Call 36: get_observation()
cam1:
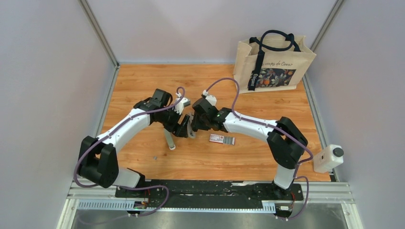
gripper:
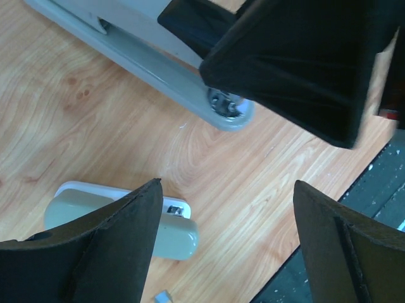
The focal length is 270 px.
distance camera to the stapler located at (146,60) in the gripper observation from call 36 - 6.6 in
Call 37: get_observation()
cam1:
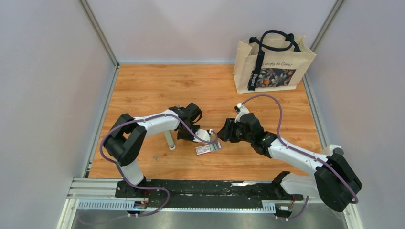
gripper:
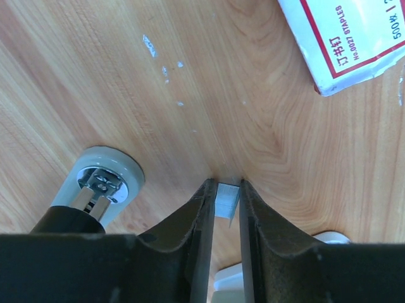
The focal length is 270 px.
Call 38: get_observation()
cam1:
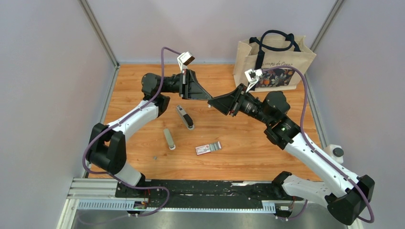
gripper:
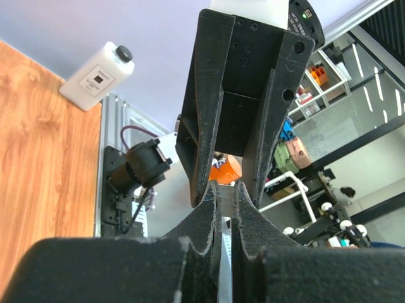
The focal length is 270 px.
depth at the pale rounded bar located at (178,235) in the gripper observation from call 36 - 7.8 in
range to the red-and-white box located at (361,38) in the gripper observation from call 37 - 3.2 in
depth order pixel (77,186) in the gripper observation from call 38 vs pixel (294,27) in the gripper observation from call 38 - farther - pixel (77,186) in the gripper observation from call 38
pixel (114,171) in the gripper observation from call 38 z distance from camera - 24.2 in
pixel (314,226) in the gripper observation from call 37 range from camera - 6.3 in
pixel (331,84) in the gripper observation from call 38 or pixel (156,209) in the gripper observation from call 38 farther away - pixel (331,84) in the gripper observation from call 38
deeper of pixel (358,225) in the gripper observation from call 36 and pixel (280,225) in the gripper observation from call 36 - pixel (280,225) in the gripper observation from call 36
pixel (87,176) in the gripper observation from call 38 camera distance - 23.0 in
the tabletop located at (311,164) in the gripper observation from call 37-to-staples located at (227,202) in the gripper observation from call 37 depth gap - 0.8 in
